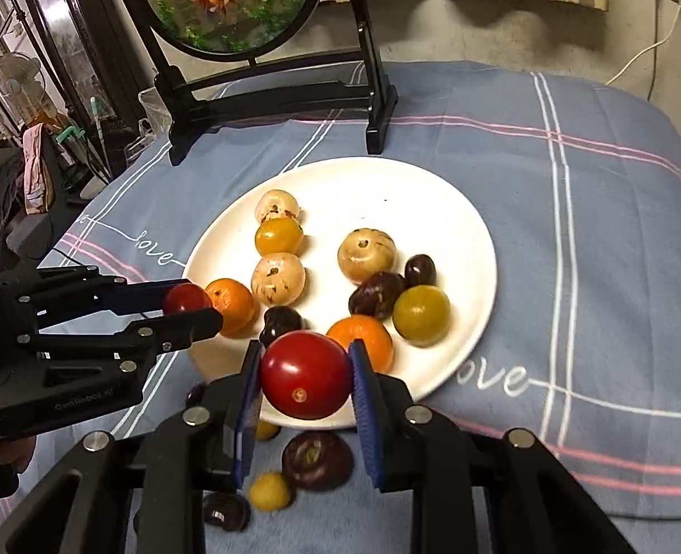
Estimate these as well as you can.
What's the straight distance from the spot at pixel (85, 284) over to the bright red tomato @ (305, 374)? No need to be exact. 15 centimetres
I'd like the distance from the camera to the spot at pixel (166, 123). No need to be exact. 105 centimetres
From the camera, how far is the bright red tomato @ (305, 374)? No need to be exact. 10 centimetres
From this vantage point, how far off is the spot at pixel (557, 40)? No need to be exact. 65 centimetres
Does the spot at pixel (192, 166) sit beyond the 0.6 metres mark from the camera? no
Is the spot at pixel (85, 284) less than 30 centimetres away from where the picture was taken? yes
